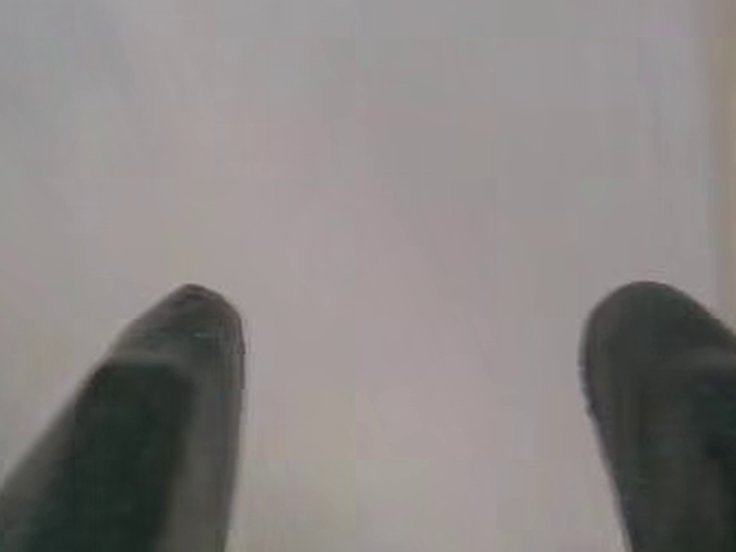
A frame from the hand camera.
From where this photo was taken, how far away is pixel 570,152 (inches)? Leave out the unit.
6

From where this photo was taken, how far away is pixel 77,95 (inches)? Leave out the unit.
8

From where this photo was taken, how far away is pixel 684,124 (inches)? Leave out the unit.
5

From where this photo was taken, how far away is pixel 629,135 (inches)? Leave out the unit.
5

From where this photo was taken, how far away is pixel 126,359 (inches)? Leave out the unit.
3

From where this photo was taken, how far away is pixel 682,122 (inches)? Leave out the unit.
5

